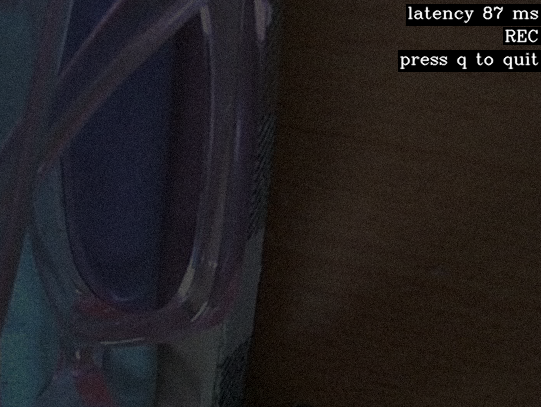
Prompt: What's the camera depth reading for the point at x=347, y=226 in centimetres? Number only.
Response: 8.8

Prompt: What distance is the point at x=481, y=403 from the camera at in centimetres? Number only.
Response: 8.5

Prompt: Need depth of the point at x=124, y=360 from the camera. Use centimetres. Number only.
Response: 9.2

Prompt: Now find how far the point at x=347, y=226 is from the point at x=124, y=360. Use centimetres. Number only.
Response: 3.9

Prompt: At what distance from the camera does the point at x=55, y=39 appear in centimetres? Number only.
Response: 8.6

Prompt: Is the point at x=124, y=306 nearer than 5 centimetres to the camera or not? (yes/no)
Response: no

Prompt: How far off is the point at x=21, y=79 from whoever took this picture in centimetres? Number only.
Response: 8.8

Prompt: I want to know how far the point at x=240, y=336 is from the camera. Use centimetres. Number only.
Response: 9.3

